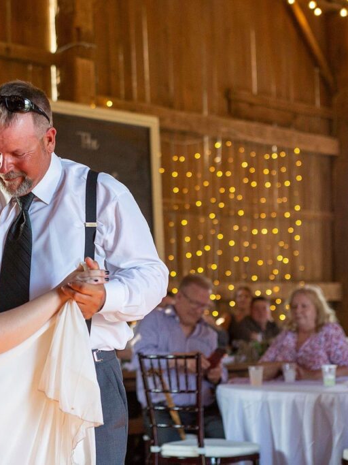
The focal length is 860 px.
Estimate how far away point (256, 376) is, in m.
5.277
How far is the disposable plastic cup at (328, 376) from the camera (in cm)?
511.3
